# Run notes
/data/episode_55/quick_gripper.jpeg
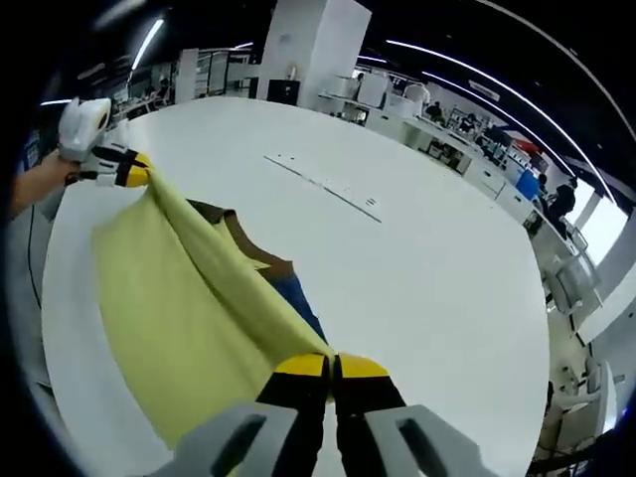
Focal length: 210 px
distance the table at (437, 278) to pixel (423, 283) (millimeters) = 31
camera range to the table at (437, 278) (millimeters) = 262
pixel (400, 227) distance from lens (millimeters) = 322
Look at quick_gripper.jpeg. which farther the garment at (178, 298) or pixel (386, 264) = pixel (386, 264)
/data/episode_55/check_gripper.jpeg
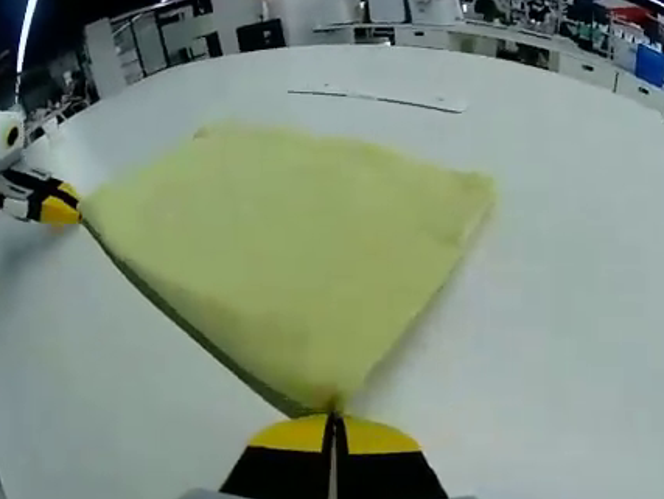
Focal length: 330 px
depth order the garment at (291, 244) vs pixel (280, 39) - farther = pixel (280, 39)
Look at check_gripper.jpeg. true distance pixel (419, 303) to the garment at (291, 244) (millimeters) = 88
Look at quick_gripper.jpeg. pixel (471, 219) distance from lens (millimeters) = 417
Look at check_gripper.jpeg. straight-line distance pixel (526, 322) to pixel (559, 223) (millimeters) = 110
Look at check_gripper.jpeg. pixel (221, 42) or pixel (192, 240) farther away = pixel (221, 42)
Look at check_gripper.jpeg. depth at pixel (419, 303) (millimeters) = 160
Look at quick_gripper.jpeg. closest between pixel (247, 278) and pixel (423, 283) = pixel (247, 278)
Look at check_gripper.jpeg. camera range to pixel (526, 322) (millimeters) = 146
